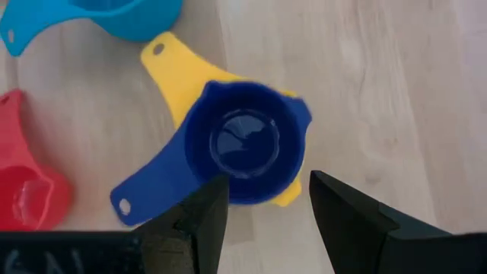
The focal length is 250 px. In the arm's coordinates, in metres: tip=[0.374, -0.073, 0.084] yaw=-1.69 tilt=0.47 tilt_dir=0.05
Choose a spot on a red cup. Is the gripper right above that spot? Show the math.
Red cup: pixel (34, 186)
Going straight down, the gripper lands at: (268, 175)
Gap right in the picture ≈ -0.189 m
Gap up in the picture ≈ -0.012 m
Picture right, in the arm's axes = (cos(yaw), sin(yaw)) = (cos(-1.69), sin(-1.69)) = (-0.119, -0.993)
Picture up, in the arm's axes = (-sin(yaw), cos(yaw)) = (0.993, -0.119)
Move = gap right × picture right + gap up × picture up = -0.189 × (-0.119, -0.993) + (-0.012) × (0.993, -0.119) = (0.011, 0.189) m
Goal = tip + move = (0.374, -0.073) + (0.011, 0.189) = (0.385, 0.116) m
Length of the move = √(0.011² + 0.189²) = 0.189 m
Lined up (within 0.02 m)? 0.189 ≥ 0.02, so no
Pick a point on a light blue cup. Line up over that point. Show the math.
Light blue cup: pixel (134, 20)
Going straight down, the gripper lands at: (268, 175)
Gap right in the picture ≈ -0.094 m
Gap up in the picture ≈ 0.109 m
Picture right, in the arm's axes = (cos(yaw), sin(yaw)) = (cos(-1.69), sin(-1.69)) = (-0.119, -0.993)
Picture up, in the arm's axes = (-sin(yaw), cos(yaw)) = (0.993, -0.119)
Move = gap right × picture right + gap up × picture up = -0.094 × (-0.119, -0.993) + 0.109 × (0.993, -0.119) = (0.119, 0.080) m
Goal = tip + move = (0.374, -0.073) + (0.119, 0.080) = (0.493, 0.007) m
Length of the move = √(0.119² + 0.080²) = 0.143 m
Lined up before the move (within 0.02 m)? 0.143 ≥ 0.02, so no
